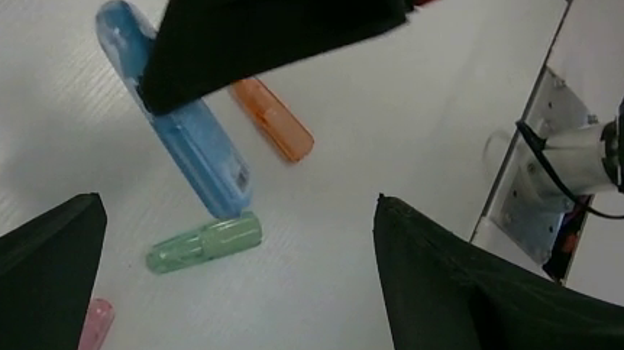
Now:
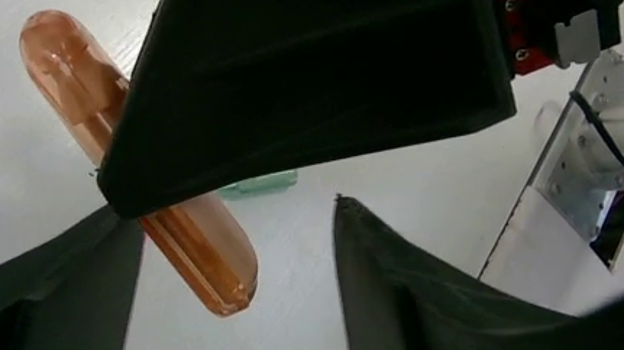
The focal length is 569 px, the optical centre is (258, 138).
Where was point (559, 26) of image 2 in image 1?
moved
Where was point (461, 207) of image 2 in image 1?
hidden
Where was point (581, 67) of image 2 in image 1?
[528, 94]
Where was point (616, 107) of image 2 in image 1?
[561, 134]
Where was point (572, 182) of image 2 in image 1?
[523, 209]
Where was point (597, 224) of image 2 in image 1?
[548, 248]
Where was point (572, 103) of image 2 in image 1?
[519, 134]
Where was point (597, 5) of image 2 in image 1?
moved
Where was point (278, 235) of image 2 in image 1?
[245, 296]
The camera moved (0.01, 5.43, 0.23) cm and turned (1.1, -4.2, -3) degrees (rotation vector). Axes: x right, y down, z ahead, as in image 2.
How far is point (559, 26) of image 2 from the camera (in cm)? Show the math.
In image 1: it moved, so can't triangulate
Depth ≈ 9.1 cm
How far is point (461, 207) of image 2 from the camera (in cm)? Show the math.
In image 1: hidden, so can't triangulate
Depth ≈ 48.6 cm
